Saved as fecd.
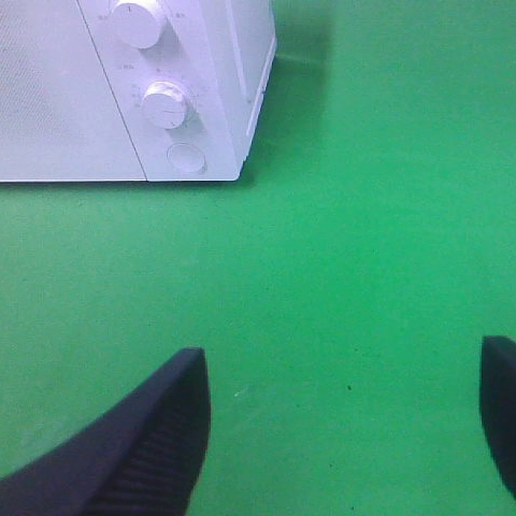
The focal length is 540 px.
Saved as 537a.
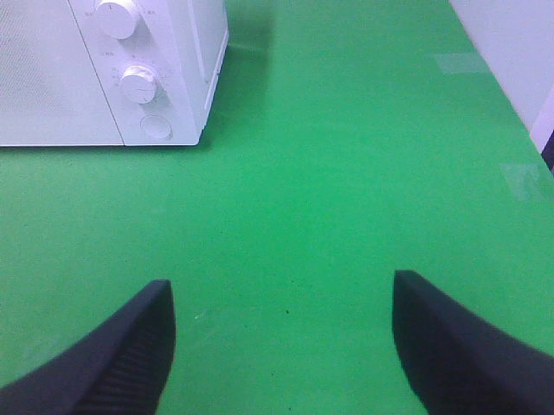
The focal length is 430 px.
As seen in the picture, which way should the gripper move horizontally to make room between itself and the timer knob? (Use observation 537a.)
Right.

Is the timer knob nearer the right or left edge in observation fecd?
Left.

